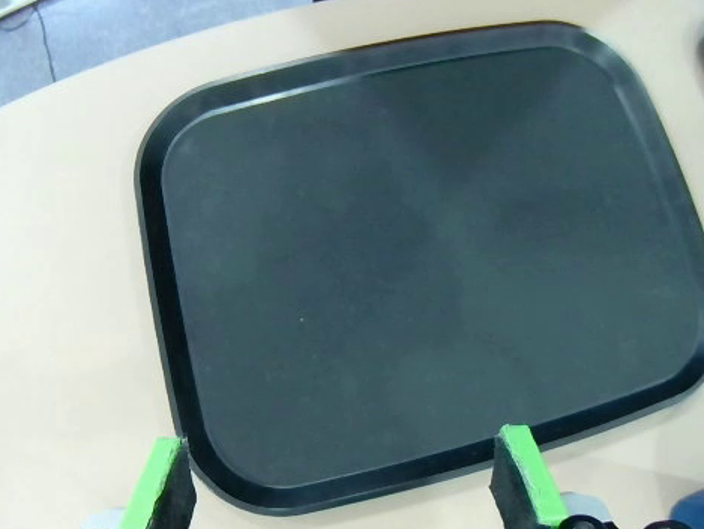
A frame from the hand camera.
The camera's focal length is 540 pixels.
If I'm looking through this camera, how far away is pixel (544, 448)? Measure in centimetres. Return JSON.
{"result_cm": 27.8}
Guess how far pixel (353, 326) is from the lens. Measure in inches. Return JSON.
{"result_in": 12.1}
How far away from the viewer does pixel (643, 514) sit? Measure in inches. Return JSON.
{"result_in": 10.9}
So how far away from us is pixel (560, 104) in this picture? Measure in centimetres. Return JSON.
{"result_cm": 34.1}
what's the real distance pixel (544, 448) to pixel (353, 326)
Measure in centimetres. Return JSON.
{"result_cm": 12.9}
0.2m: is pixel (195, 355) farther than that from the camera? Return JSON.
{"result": true}
